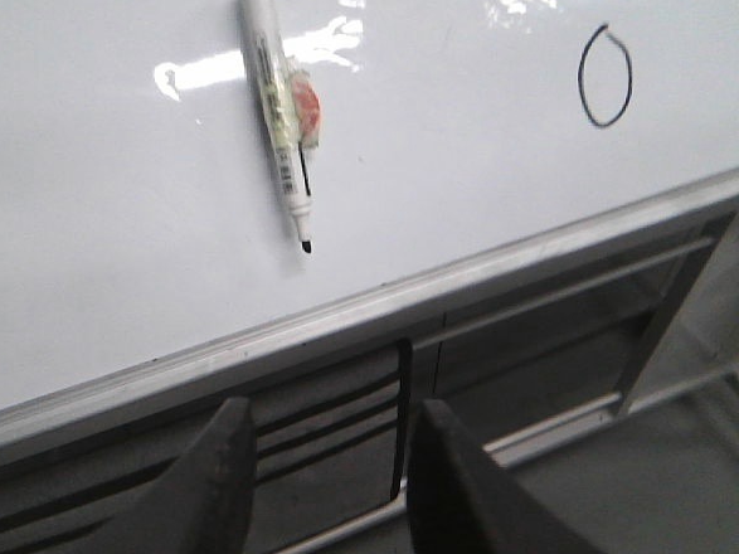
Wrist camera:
Question: Determine if the end effector, advanced 18 inches along its pointing direction, would still be short of the marker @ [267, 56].
Answer: nope

Question: Move the end effector until it points at the marker — how far in each direction, sideways and vertical in inches?
Answer: Shift 1.2 inches to the left and 2.4 inches up.

